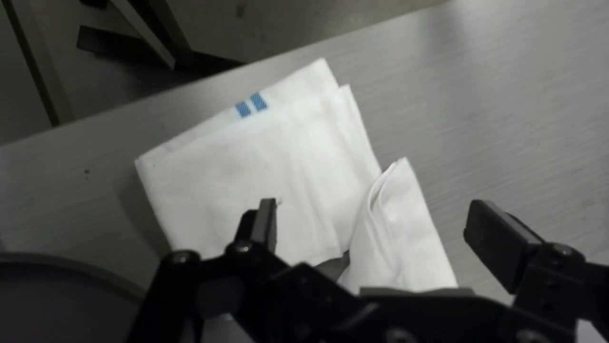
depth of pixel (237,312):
0.11 metres.
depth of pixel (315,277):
0.09 metres.
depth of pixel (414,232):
0.33 metres.
